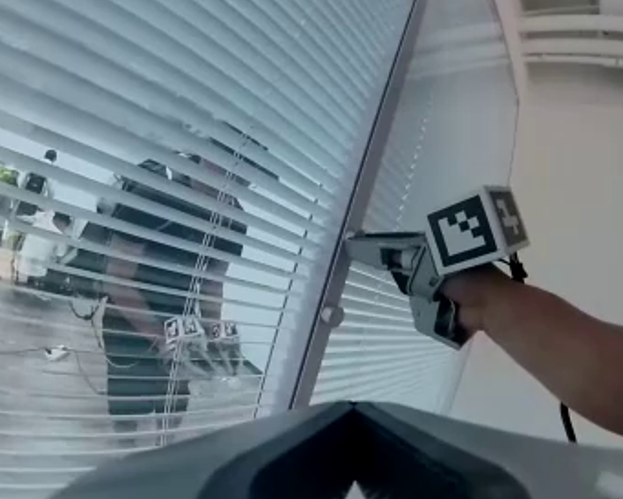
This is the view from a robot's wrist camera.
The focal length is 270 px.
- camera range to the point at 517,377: 0.88 m.
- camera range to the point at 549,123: 1.07 m.
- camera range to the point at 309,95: 0.32 m.
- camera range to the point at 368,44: 0.37 m.
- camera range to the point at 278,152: 0.31 m.
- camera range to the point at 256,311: 0.33 m.
